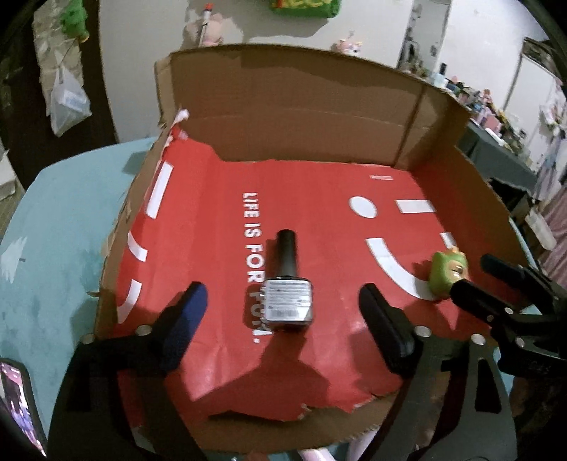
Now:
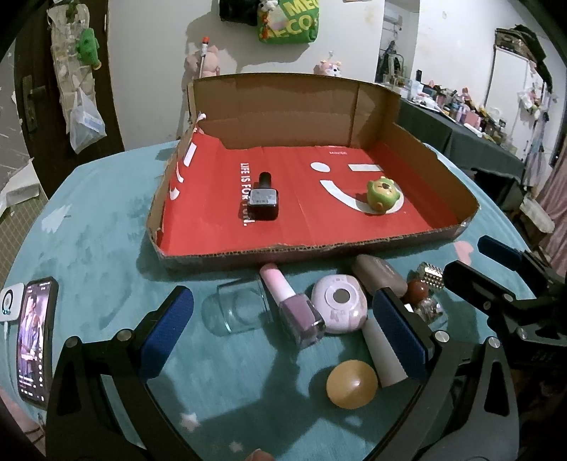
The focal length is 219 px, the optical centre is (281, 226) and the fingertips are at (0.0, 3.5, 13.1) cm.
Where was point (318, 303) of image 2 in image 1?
out of view
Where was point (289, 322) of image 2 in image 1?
out of view
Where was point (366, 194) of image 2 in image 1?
[429, 270]
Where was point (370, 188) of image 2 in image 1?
[440, 269]
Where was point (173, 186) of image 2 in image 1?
[128, 275]
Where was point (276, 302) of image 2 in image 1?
out of view
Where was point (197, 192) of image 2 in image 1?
[171, 270]
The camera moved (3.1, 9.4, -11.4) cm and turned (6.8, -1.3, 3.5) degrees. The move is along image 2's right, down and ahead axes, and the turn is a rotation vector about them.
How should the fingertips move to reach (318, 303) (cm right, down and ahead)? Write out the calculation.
In image 1: out of view, so can't triangulate
Depth ≈ 16.0 cm
Right of the camera ≈ 2.8 cm
Down from the camera ≈ 5.9 cm
From the fingertips = (right, down, depth) − fingertips = (2.8, 5.9, 16.0) − (0.0, 3.5, 13.1) = (2.8, 2.4, 2.9) cm
Would the fingertips close on that exact spot? no
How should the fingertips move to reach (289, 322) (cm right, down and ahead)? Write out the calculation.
In image 1: out of view, so can't triangulate
Depth ≈ 14.2 cm
Right of the camera ≈ 0.5 cm
Down from the camera ≈ 6.6 cm
From the fingertips = (right, down, depth) − fingertips = (0.5, 6.6, 14.2) − (0.0, 3.5, 13.1) = (0.5, 3.1, 1.1) cm
Would the fingertips close on that exact spot? no
